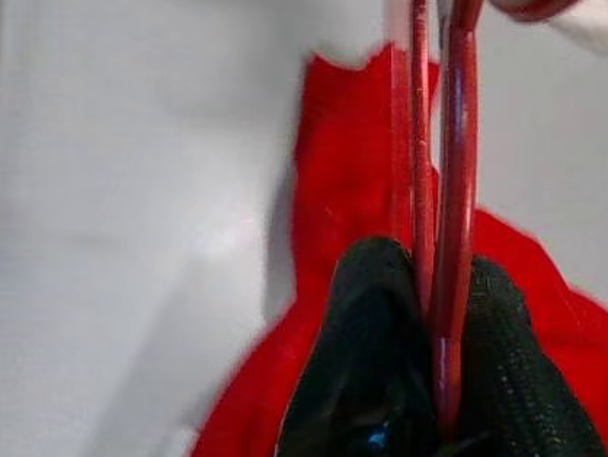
1. Along the optical axis, what's the offset from the point at [162, 217] to the point at [314, 41]? Round it.
4 inches
2. Does the point at [490, 368] sit beyond the 1 inch mark from the camera?
yes
3. I need to know which is nearer the camera, the point at [175, 267] or the point at [498, 380].
the point at [498, 380]
4. What's the z-distance of the point at [204, 408] from the camera? Round it.
10 inches
5. I'd like the distance from the camera to the point at [15, 416]. Round it.
9 inches
6. What is the distance between the point at [162, 217] and the point at [490, 368], measured point to point? Round it.
9 inches
